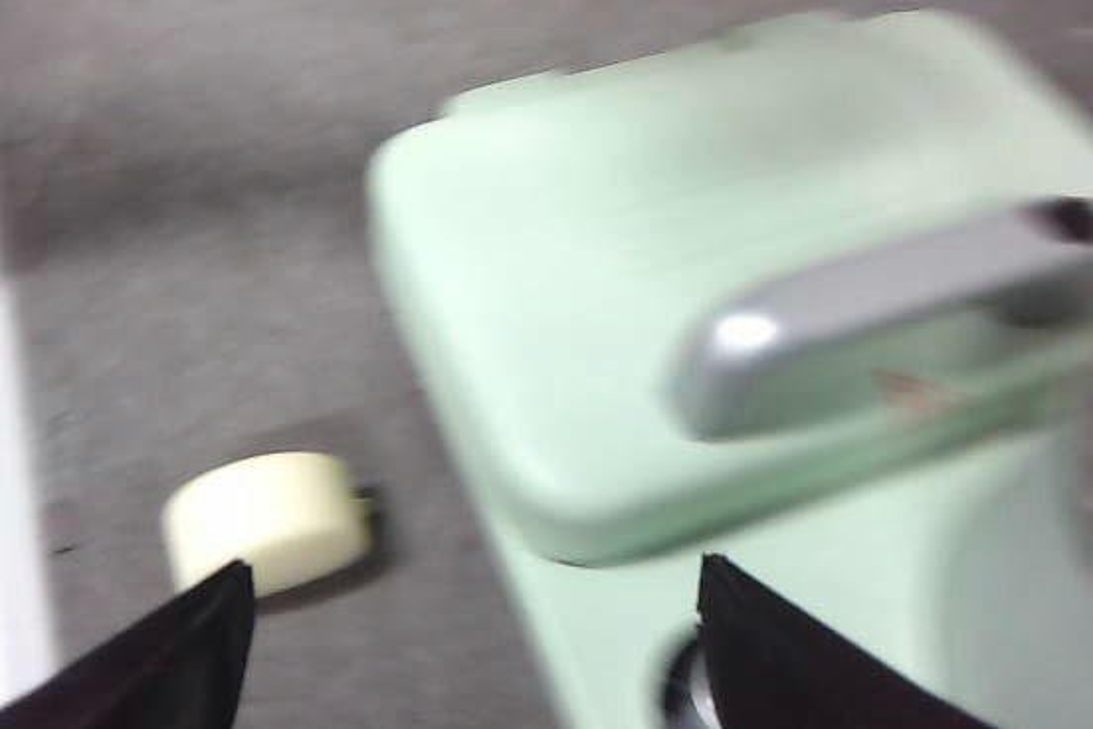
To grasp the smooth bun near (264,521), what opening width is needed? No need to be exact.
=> approximately 5 cm
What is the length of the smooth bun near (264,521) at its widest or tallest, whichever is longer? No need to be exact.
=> approximately 6 cm
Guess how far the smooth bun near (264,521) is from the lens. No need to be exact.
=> approximately 29 cm
